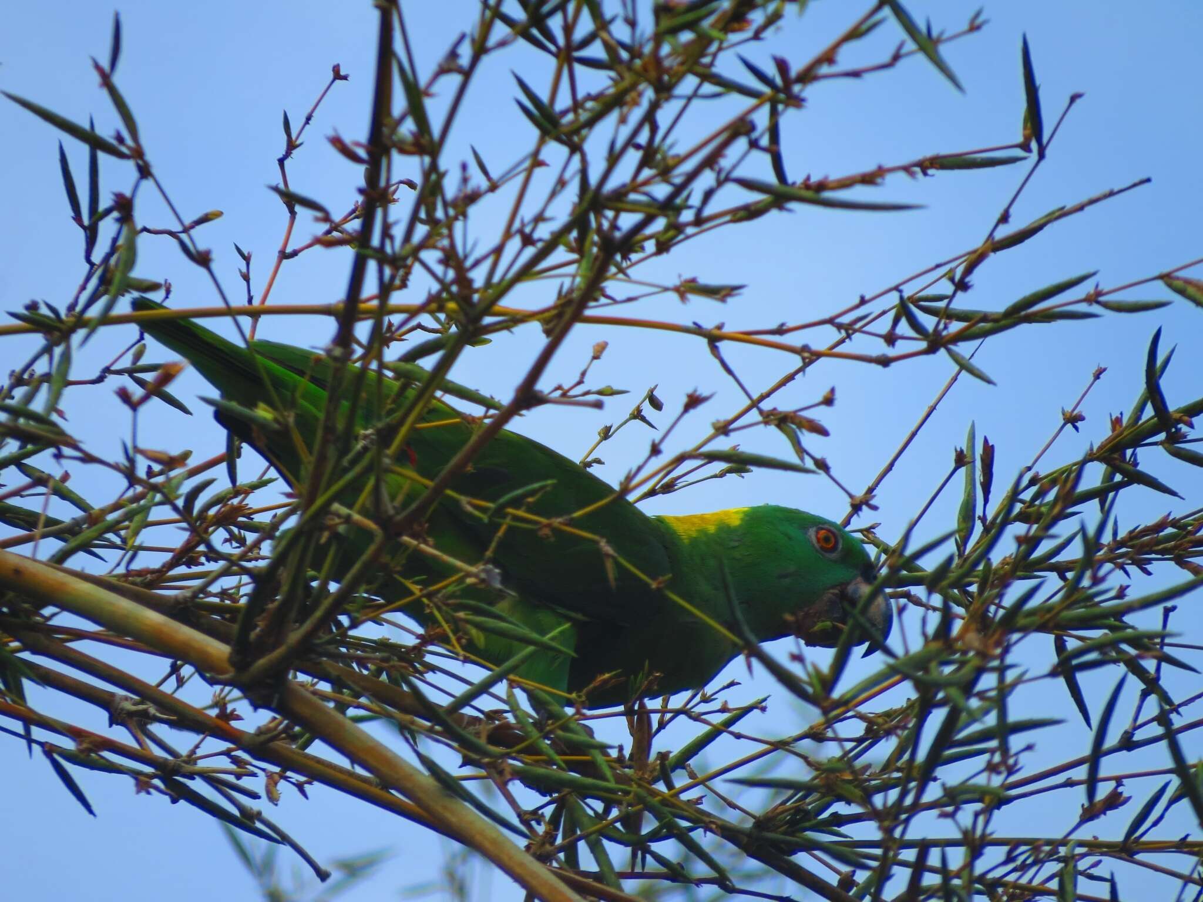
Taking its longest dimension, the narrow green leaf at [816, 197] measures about 8 centimetres.
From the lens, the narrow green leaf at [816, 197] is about 66 centimetres away.
